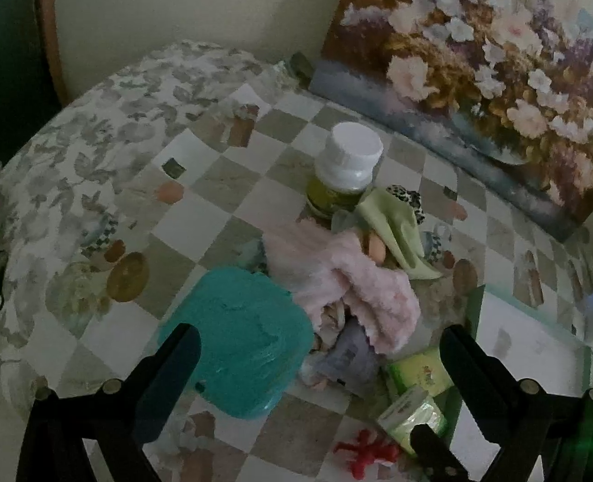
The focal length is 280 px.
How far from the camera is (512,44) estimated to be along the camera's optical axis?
0.838 ft

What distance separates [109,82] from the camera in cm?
43.4

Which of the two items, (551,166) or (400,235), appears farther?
(551,166)

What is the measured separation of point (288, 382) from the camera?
164 mm

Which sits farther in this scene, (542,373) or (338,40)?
(338,40)

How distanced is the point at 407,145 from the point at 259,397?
0.436 meters

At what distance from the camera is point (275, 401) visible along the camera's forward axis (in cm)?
15.7

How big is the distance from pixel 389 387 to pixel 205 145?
14.41 inches

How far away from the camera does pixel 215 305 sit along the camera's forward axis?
6.84 inches

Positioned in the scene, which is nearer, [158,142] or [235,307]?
[235,307]

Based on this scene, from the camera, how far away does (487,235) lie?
0.359 meters

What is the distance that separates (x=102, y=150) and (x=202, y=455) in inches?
16.26

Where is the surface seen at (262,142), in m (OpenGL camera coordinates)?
(-0.049, 0.137, -0.376)

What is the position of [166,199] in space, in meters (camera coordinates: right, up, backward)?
(-0.154, 0.048, -0.307)

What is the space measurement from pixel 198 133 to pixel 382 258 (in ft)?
0.977

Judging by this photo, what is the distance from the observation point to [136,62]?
480 millimetres

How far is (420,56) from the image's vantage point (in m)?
0.344
